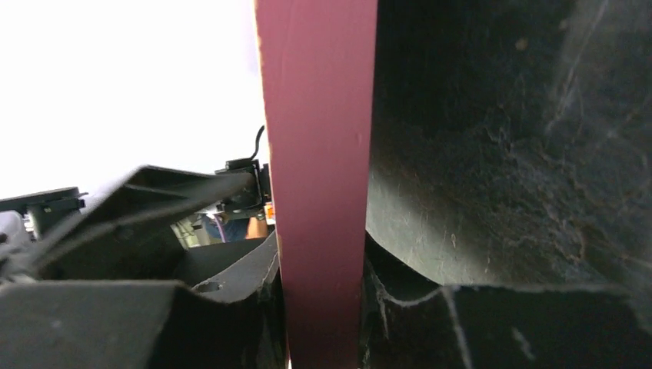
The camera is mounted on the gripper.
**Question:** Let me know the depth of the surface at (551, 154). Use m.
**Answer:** Close to 0.079 meters.

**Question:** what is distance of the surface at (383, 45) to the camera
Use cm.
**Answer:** That's 16.2 centimeters.

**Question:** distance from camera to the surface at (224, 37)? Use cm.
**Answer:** Somewhere near 71.0 centimeters.

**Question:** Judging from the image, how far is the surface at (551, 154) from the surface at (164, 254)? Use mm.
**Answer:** I get 246 millimeters.

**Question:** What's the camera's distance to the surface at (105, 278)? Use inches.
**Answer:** About 7.0 inches.

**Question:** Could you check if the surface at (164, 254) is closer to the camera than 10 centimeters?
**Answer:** No

